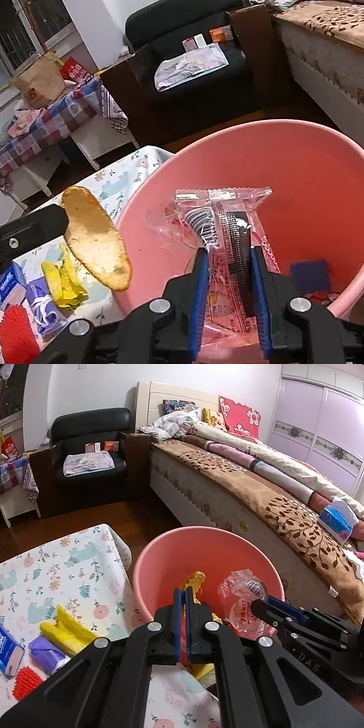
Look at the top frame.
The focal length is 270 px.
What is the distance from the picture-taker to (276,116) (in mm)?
1220

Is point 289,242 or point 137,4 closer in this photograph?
point 289,242

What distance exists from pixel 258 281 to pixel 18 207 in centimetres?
237.8

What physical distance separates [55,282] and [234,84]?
120.5cm

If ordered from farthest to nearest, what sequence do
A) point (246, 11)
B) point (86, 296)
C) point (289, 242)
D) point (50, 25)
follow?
point (50, 25) → point (246, 11) → point (289, 242) → point (86, 296)

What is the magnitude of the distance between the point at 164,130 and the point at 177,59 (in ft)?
1.354

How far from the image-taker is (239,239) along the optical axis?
11.7 centimetres

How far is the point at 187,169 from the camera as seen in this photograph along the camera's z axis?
0.929 ft

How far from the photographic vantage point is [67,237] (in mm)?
145

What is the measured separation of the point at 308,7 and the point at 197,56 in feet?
2.018

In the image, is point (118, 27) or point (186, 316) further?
point (118, 27)

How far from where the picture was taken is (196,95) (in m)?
1.261

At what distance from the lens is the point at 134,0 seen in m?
1.594

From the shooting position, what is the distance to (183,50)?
1.503m

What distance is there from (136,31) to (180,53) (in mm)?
380

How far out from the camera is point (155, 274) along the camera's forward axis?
236mm

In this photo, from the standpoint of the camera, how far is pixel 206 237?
4.77 inches

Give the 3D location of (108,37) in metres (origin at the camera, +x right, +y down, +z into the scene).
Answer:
(-0.580, -1.047, 1.704)

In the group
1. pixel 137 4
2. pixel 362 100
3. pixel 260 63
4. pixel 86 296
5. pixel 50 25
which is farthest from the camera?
pixel 50 25

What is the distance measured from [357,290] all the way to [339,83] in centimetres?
74.2

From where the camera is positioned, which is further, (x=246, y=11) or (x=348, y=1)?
(x=246, y=11)

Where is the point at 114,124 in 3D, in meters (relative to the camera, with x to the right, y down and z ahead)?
(-0.378, -0.317, 1.419)

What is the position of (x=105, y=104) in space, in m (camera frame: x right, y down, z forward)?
(-0.424, -0.410, 1.357)
